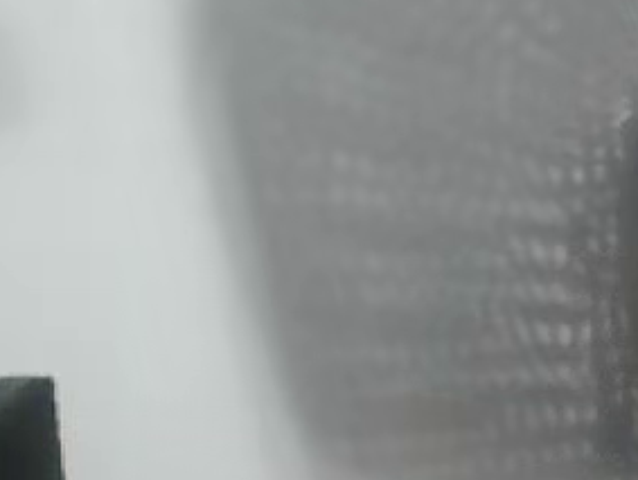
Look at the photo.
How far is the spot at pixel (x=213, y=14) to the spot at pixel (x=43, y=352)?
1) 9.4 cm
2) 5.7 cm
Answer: 1
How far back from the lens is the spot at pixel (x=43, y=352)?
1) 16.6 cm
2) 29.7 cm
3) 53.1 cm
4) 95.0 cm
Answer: 2
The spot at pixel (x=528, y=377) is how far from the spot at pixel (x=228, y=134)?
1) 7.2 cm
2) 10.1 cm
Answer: 2
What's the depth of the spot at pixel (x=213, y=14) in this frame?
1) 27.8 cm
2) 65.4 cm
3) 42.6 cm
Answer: 1
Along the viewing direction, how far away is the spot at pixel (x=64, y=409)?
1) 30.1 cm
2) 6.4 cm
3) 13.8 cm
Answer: 1
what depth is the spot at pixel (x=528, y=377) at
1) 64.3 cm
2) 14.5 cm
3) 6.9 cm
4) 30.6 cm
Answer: 4
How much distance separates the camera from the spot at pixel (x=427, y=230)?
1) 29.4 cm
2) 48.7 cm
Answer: 1
